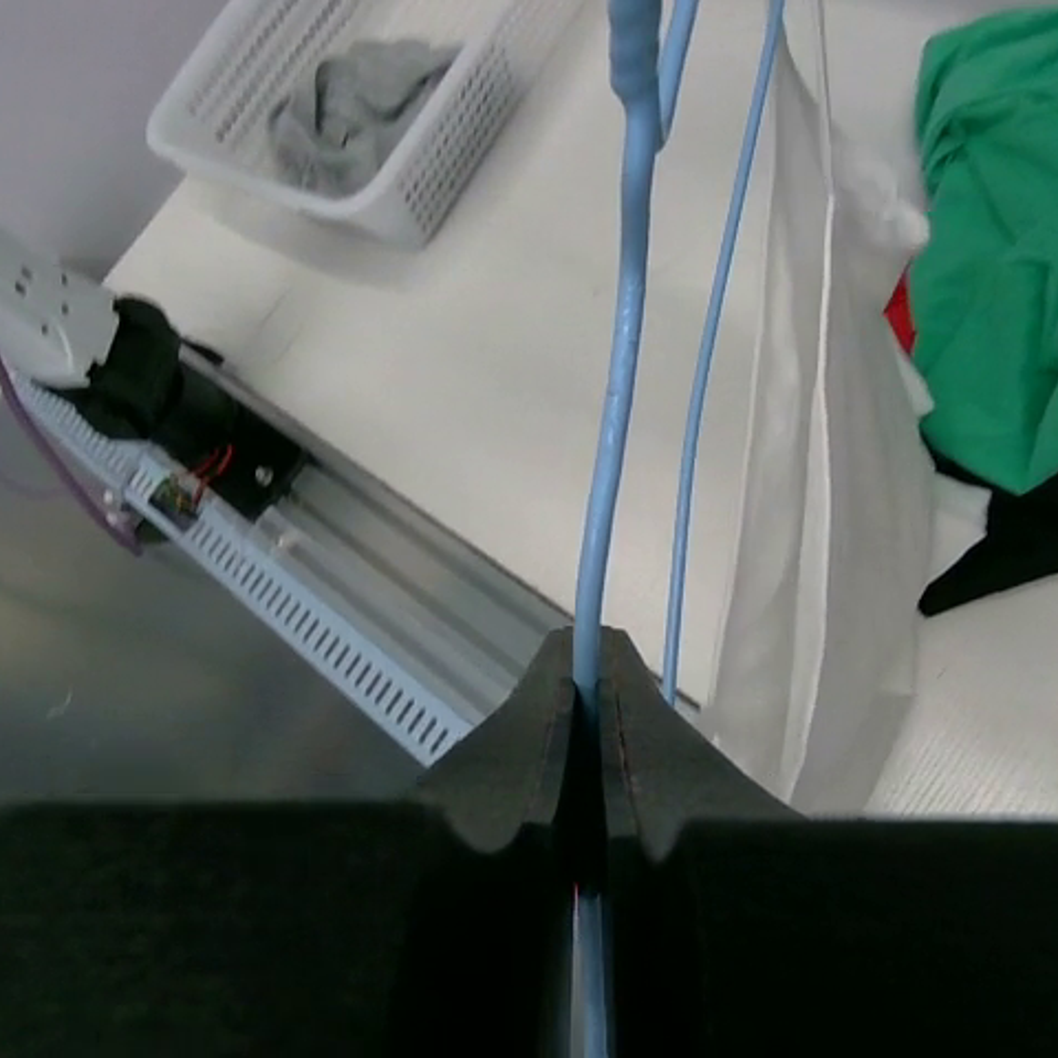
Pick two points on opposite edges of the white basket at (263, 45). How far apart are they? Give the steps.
True size ≈ 27.9 cm
Opposite edges: (148, 123), (501, 123)
Size in the image = 501 - 148 = 353 px
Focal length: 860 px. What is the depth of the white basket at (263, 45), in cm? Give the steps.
Depth = focal length × true size / size in the image = 860 × 27.9 / 353 = 68.0 cm
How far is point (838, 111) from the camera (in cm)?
61.2
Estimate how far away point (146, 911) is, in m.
0.031
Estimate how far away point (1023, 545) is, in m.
0.463
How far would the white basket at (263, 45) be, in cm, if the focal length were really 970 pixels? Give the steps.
Depth = focal length × true size / size in the image = 970 × 27.9 / 353 = 76.7 cm
